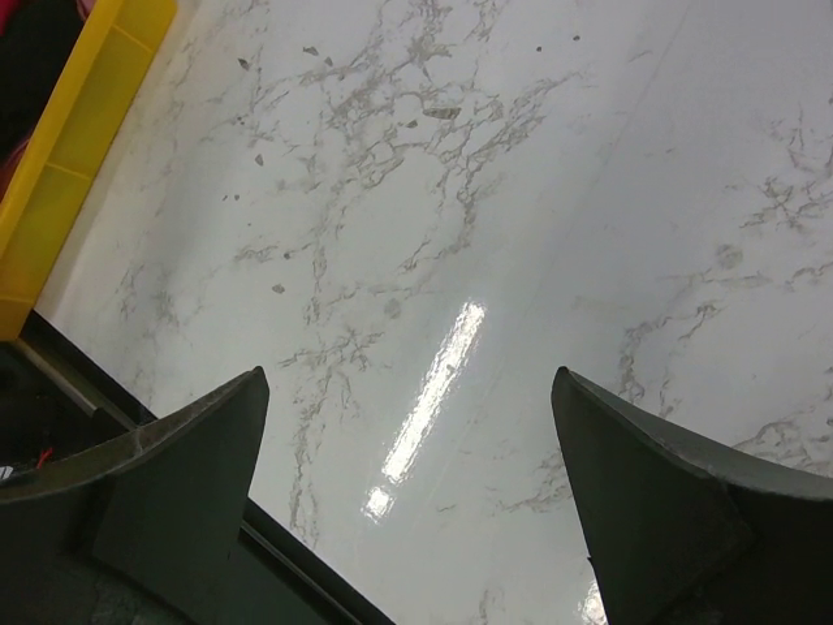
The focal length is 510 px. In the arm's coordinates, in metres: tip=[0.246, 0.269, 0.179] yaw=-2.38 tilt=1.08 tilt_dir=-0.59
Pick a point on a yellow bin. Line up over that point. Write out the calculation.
Yellow bin: at (122, 33)
Spot straight below the gripper: (514, 392)
Gap right in the image ≈ -0.295 m
Gap up in the image ≈ 0.292 m
Image right, in the arm's axes = (cos(yaw), sin(yaw)) = (cos(-2.38), sin(-2.38)) = (-0.724, -0.690)
Image up, in the arm's axes = (-sin(yaw), cos(yaw)) = (0.690, -0.724)
Move = gap right × image right + gap up × image up = -0.295 × (-0.724, -0.690) + 0.292 × (0.690, -0.724) = (0.415, -0.008) m
Goal = tip + move = (0.246, 0.269) + (0.415, -0.008) = (0.661, 0.261) m
Distance to move = √(0.415² + (-0.008)²) = 0.415 m
Lined up to begin with (within 0.02 m)? 0.415 ≥ 0.02, so no
